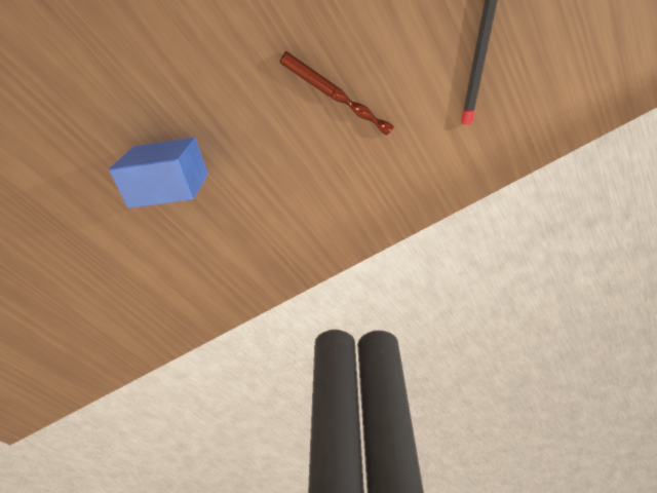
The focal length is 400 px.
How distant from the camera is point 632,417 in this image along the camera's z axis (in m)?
1.724

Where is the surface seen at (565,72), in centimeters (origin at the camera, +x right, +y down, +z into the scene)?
(18.5, -13.6, 31.5)

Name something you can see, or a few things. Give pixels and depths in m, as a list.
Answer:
- block (159,173): 0.309 m
- pencil (478,61): 0.302 m

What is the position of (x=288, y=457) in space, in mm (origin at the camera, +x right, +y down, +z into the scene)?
(-188, 1003, 1911)

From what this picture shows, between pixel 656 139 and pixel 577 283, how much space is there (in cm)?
48.2

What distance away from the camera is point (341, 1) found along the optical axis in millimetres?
288

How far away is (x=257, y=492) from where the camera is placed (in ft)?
6.927

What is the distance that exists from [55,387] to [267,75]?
50.7 centimetres

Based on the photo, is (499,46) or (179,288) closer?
(499,46)

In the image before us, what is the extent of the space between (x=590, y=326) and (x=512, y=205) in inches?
24.52

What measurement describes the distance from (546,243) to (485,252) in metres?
0.181

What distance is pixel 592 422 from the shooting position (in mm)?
1746

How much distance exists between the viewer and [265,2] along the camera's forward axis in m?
0.288

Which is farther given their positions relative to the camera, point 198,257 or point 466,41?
point 198,257

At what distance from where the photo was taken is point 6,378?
530mm

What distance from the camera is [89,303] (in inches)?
17.86

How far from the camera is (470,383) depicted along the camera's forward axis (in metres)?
1.592

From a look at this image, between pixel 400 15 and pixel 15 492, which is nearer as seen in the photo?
pixel 400 15
